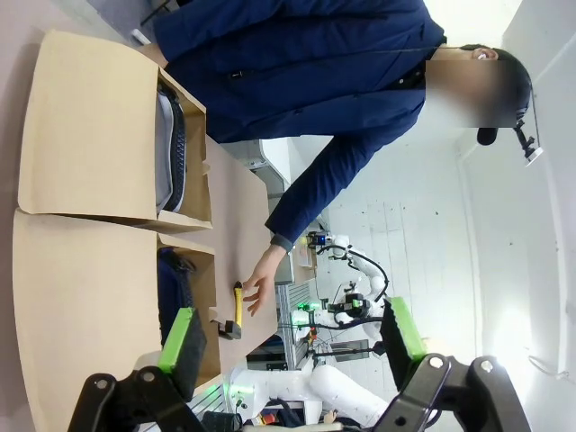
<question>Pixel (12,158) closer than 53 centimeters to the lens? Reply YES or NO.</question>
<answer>YES</answer>
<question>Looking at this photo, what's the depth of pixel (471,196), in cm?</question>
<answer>336.3</answer>
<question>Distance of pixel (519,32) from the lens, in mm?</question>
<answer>1869</answer>
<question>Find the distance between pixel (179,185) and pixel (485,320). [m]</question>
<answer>3.651</answer>
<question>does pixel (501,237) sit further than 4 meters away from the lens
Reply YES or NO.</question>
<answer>NO</answer>
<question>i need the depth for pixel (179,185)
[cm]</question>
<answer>47.4</answer>
